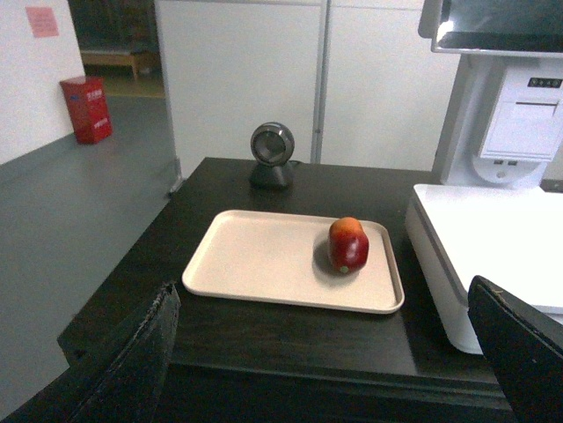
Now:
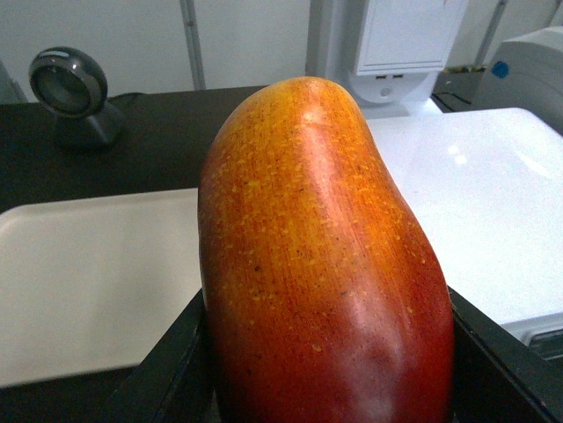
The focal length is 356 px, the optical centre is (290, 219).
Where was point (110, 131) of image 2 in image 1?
[287, 178]
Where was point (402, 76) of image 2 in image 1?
[516, 163]
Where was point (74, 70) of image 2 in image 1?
[280, 134]
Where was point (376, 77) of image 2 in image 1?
[494, 163]
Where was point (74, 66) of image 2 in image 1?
[280, 132]
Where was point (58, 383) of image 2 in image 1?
[261, 307]
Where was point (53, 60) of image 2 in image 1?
[268, 129]
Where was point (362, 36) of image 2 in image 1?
[488, 131]
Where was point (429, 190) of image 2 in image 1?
[539, 233]
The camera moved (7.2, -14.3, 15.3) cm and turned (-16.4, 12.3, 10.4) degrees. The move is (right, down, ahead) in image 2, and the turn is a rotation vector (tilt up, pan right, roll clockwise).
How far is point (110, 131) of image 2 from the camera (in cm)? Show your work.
Same point in image 1: (287, 178)
Lens distortion: small
Corrected for the turn = (287, 178) rotated by (16.4, -12.3, -10.4) degrees = (187, 74)
Disparity in x = 187 - 110 = 77 px
Pixels from centre = 187 - 290 = -103 px
Depth = (focal length * move right - pixels from centre * move ahead) / disparity = (356 * 7.2 - (-103) * 15.3) / 77 = (2563.2 - (-1575.9)) / 77 = 4139.1 / 77 = 53.8 cm
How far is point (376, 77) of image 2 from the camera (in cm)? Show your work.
Same point in image 1: (494, 163)
Lens distortion: small
Corrected for the turn = (494, 163) rotated by (16.4, -12.3, -10.4) degrees = (395, 31)
Disparity in y = 31 - 77 = -46 px
Pixels from centre = 31 - 219 = -188 px
Depth = (focal length * move down - pixels from centre * move ahead) / disparity = (356 * (-14.3) - (-188) * 15.3) / (-46) = (-5090.8 - (-2876.4)) / (-46) = -2214.4 / (-46) = 48.1 cm
